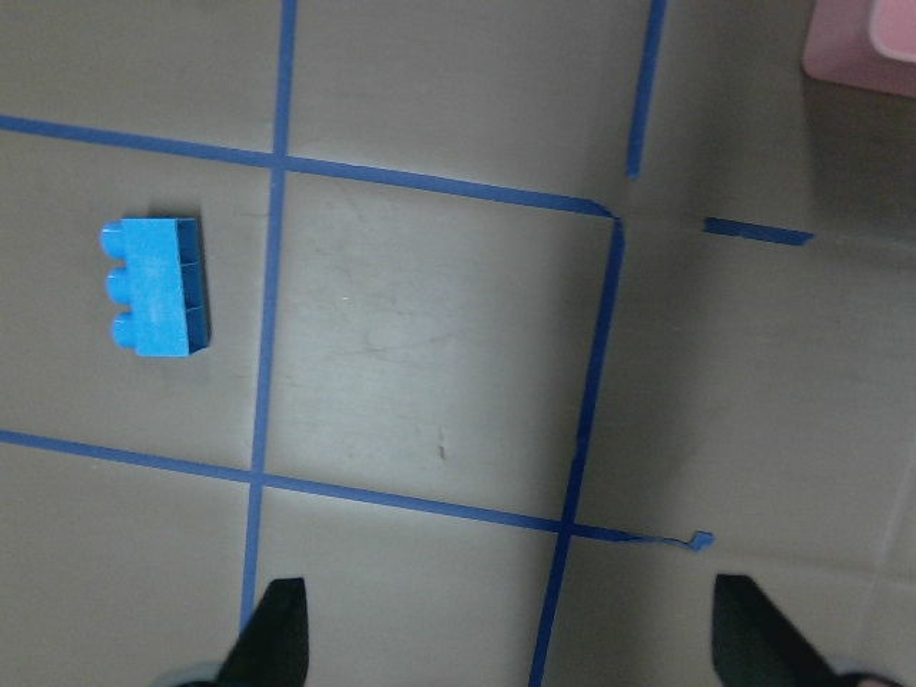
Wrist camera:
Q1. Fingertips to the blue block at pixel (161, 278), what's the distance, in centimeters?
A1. 38.4cm

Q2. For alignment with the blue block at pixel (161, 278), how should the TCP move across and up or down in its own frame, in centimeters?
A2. 22.2cm to the left, 7.0cm up

